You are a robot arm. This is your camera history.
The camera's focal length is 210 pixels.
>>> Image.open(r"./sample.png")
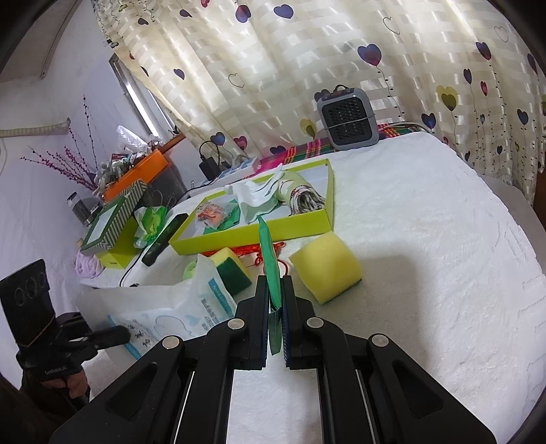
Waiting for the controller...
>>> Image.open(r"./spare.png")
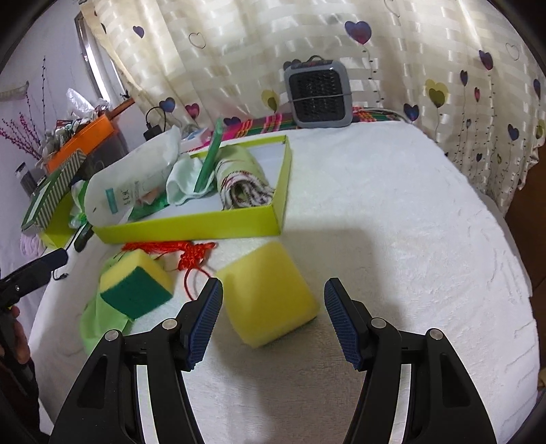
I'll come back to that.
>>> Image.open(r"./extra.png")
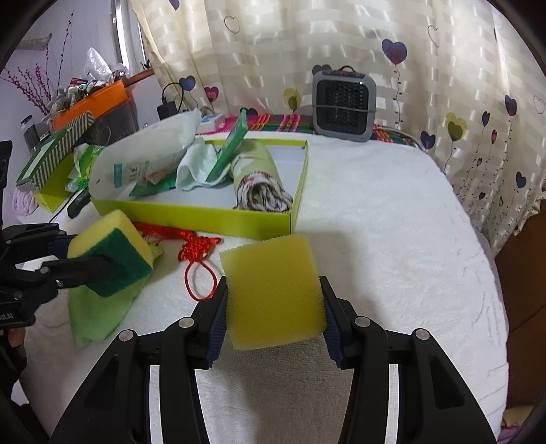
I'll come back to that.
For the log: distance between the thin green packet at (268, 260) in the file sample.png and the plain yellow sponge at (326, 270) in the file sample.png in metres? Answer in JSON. {"result_m": 0.084}
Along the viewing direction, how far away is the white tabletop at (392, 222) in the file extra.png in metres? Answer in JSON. {"result_m": 0.195}
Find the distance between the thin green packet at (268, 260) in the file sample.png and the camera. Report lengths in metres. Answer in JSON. {"result_m": 0.113}
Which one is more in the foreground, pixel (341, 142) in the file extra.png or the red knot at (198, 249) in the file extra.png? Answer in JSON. {"result": "red knot at (198, 249) in the file extra.png"}
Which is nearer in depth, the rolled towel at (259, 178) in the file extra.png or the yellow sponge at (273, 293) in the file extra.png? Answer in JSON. {"result": "yellow sponge"}
